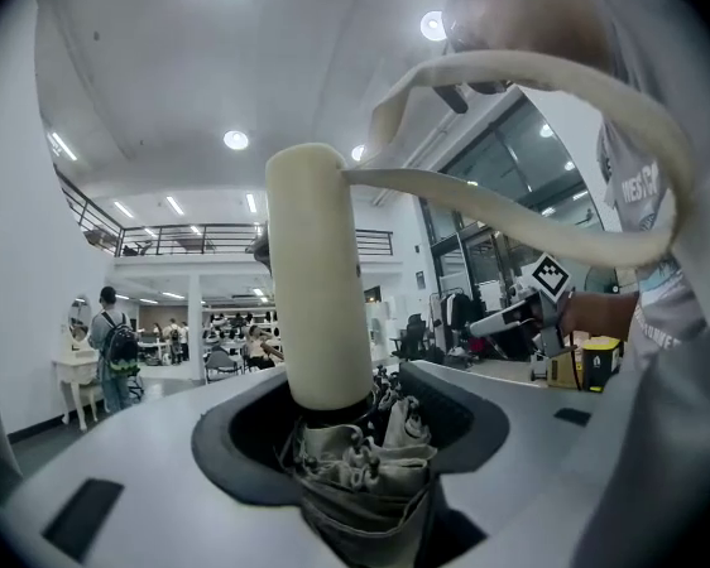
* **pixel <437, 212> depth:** 452 centimeters
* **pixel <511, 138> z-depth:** 242 centimeters
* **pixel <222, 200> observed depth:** 532 centimeters
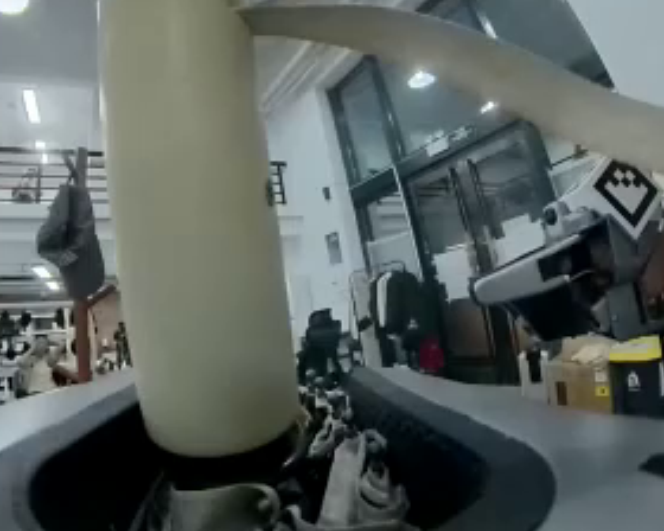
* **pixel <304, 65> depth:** 495 centimeters
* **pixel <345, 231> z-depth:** 510 centimeters
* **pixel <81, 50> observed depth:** 405 centimeters
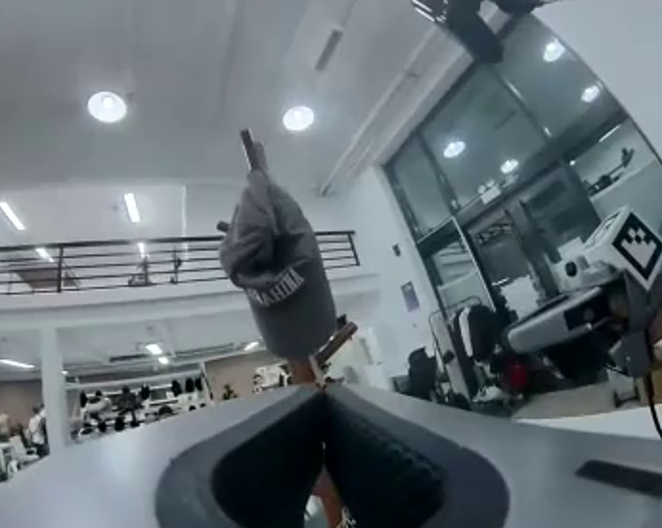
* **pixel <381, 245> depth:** 530 centimeters
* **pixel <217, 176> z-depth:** 532 centimeters
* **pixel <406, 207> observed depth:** 515 centimeters
